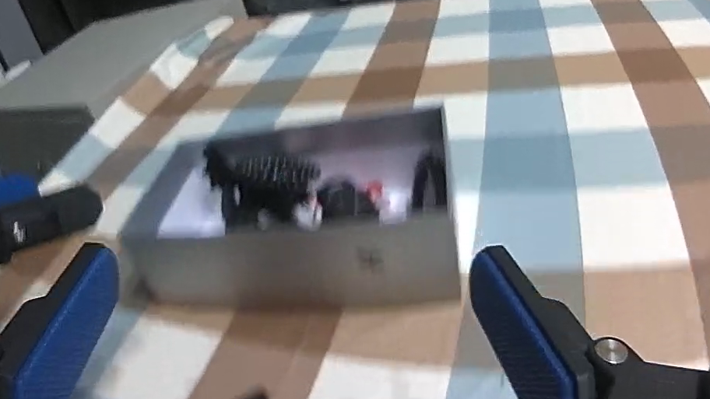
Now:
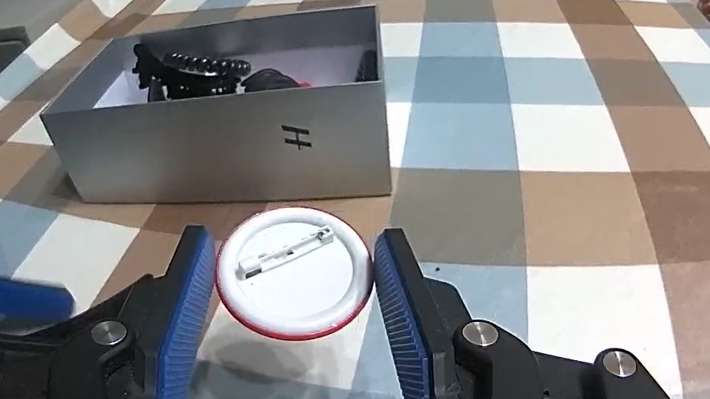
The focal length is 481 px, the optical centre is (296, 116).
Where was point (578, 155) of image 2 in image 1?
[641, 246]
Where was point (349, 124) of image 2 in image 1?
[419, 249]
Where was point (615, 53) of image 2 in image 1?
[678, 117]
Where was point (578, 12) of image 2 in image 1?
[639, 68]
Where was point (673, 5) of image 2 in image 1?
out of view
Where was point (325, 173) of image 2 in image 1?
[397, 288]
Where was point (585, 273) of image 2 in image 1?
hidden
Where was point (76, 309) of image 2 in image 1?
out of view
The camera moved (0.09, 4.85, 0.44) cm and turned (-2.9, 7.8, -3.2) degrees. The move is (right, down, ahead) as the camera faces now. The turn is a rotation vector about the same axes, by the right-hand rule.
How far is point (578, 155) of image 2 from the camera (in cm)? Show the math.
In image 1: (641, 246)
Lens distortion: too large to triangulate
Estimated depth ~ 22.7 cm
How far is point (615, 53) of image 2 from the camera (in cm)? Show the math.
In image 1: (678, 117)
Lens distortion: too large to triangulate
Estimated depth ~ 30.2 cm
